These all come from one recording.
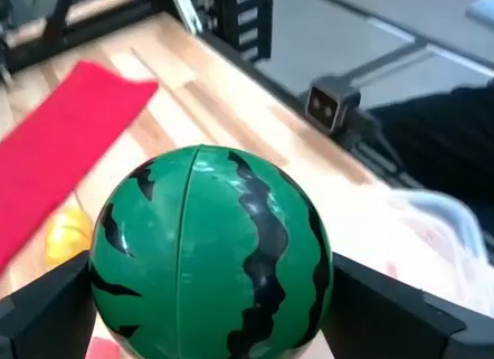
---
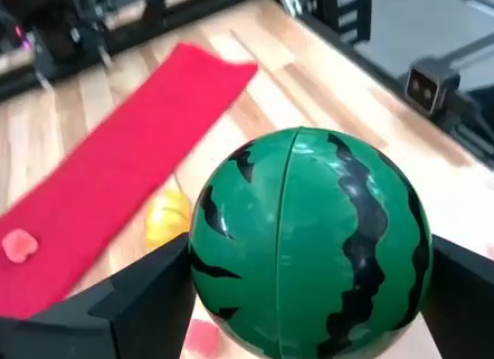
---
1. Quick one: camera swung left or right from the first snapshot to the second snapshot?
Left.
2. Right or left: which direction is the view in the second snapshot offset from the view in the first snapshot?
Left.
